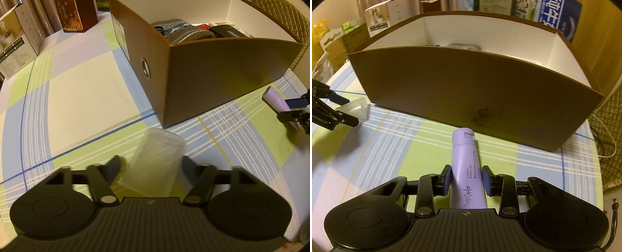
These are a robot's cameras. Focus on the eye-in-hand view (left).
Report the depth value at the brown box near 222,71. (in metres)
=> About 0.119 m from the camera.
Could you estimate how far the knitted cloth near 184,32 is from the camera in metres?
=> It's about 0.215 m away.
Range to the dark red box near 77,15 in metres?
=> About 0.262 m from the camera.
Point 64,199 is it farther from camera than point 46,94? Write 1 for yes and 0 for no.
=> 0
